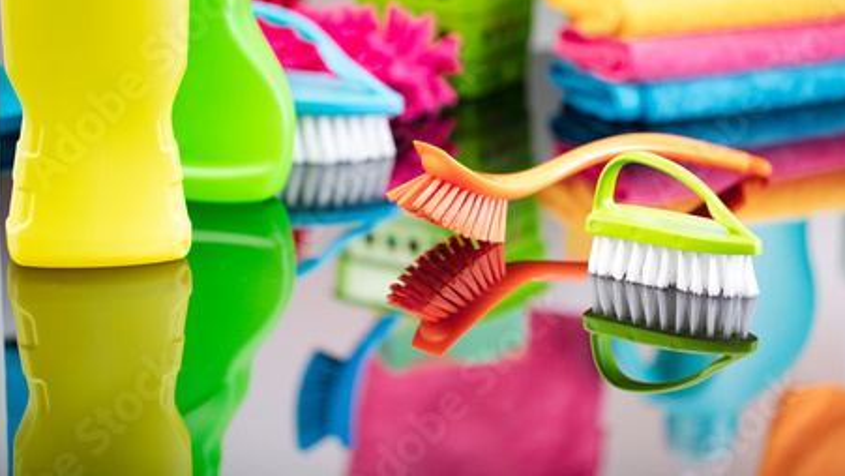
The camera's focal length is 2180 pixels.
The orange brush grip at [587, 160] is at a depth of 154 cm.
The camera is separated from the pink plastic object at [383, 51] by 178 cm.
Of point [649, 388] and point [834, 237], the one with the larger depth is point [834, 237].
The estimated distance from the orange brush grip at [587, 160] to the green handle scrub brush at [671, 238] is 16 cm.
